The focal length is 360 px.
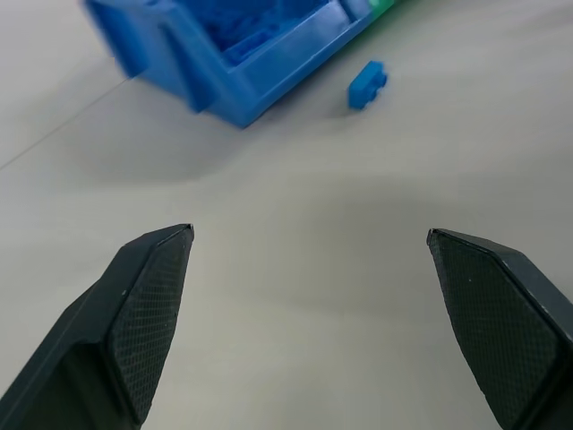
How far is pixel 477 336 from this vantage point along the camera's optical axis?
77 millimetres

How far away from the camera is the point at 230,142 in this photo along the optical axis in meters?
0.23

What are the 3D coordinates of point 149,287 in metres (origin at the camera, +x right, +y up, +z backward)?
(-0.027, -0.014, -0.069)

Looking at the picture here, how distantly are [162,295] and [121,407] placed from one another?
22 mm

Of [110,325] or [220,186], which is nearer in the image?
[110,325]

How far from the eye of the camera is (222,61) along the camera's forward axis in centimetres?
20.8

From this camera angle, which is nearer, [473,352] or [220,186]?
[473,352]

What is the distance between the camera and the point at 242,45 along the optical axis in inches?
9.96

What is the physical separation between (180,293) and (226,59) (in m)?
0.20

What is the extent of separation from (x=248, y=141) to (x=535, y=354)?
0.20 metres

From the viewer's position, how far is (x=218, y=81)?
212mm

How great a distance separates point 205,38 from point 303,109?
7.5 cm

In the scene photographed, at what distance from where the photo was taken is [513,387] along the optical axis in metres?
0.07

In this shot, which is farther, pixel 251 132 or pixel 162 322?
pixel 251 132

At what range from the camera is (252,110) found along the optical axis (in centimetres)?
21.6

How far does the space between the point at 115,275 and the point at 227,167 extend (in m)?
0.16

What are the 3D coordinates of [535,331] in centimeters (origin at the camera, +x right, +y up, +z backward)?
(4.4, -2.0, -6.1)

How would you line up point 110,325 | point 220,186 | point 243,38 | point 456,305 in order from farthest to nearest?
point 243,38
point 220,186
point 456,305
point 110,325

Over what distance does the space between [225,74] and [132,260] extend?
165 mm

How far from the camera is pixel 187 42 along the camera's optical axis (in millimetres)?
205

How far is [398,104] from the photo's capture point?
0.22 metres

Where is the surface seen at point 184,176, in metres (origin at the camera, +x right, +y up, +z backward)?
(-0.063, 0.025, -0.221)

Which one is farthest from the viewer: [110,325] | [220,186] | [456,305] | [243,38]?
[243,38]
